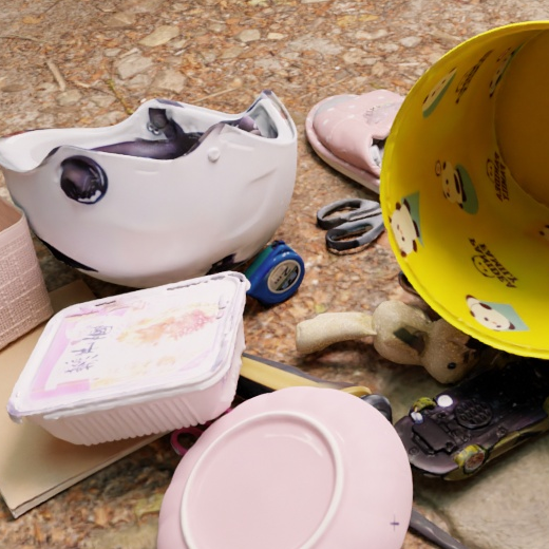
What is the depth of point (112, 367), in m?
0.711
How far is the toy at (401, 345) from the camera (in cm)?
79.4
